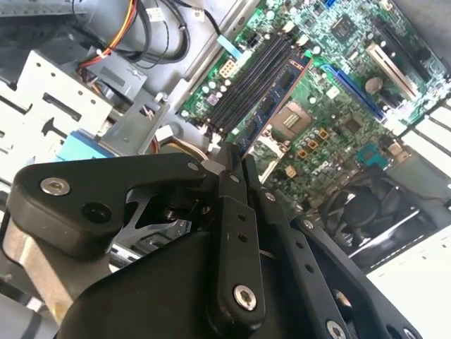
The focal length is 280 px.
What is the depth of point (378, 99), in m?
0.34
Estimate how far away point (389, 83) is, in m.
0.33
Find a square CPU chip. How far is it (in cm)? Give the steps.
Pixel: (343, 30)
Edges: (337, 22), (351, 36)
Size in the image = √((351 - 337)² + (36 - 22)²) = 20 px
True size ≈ 2.2 cm
Depth = focal length × true size / size in the image = 280 × 2.2 / 20 = 30.8 cm
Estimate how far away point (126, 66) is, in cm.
28.5
